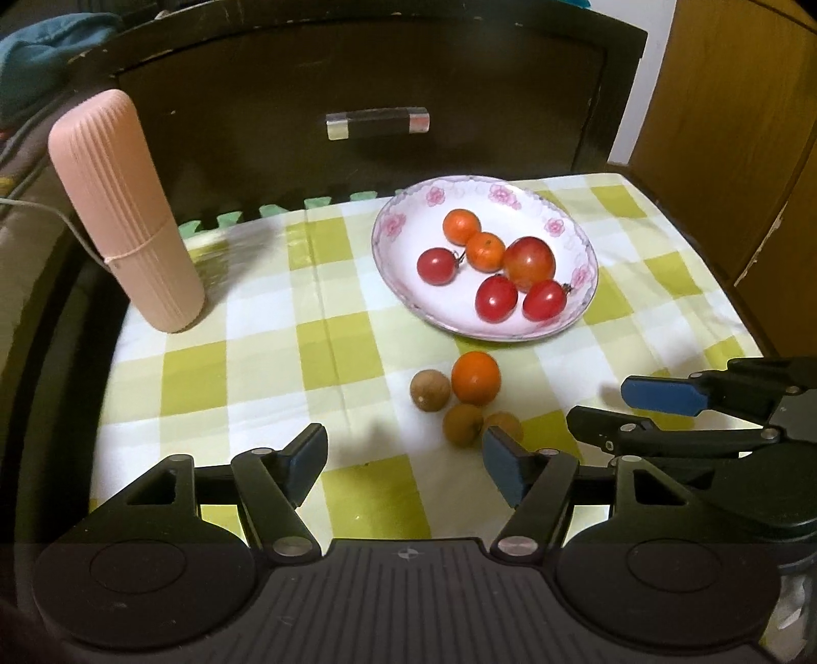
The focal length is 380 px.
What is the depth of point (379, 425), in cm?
23.6
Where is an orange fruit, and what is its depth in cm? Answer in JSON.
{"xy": [475, 374], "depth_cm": 23.1}
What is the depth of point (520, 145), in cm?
34.3
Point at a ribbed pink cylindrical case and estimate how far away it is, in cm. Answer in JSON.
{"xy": [137, 240], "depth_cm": 18.3}
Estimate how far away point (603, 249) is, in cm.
33.0
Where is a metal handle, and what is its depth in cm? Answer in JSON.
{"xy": [404, 118], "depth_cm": 28.5}
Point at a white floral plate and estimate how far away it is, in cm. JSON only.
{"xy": [409, 222], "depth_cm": 31.3}
